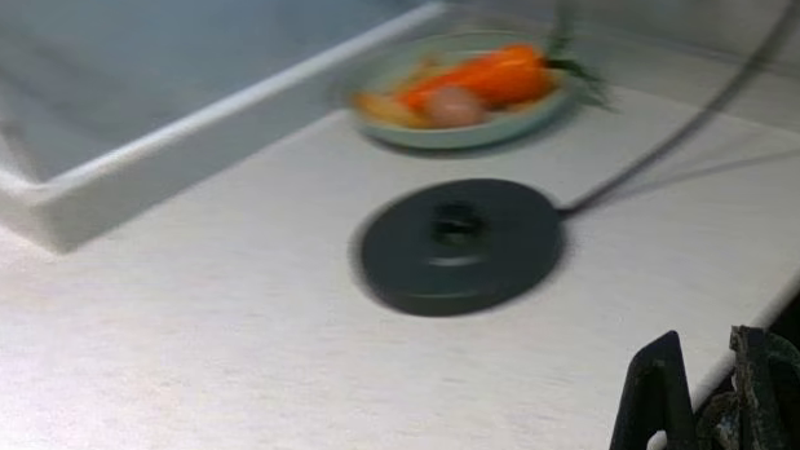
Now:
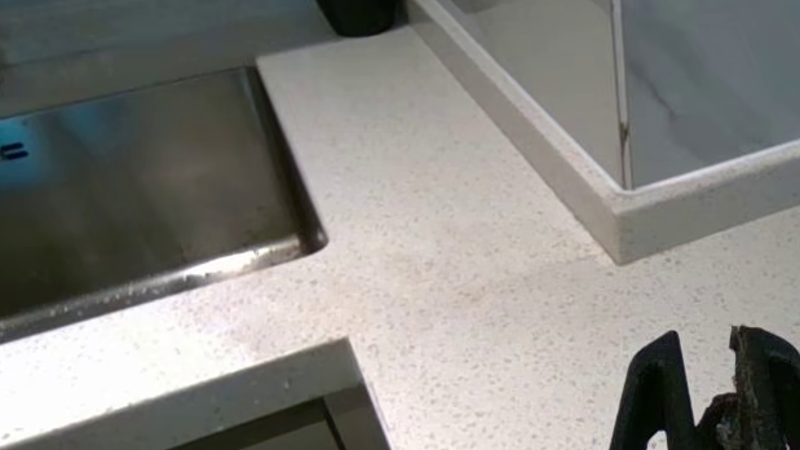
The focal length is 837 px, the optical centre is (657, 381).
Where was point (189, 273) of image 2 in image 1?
hidden
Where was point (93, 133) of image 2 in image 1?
hidden
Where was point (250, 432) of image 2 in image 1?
hidden
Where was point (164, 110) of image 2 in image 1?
hidden
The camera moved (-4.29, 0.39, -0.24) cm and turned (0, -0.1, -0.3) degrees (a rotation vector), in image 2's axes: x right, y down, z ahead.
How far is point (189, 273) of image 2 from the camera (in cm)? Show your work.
In image 1: hidden, so can't triangulate
Estimated depth: about 91.4 cm
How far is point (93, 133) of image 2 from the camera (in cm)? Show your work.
In image 1: hidden, so can't triangulate
Estimated depth: about 80.8 cm
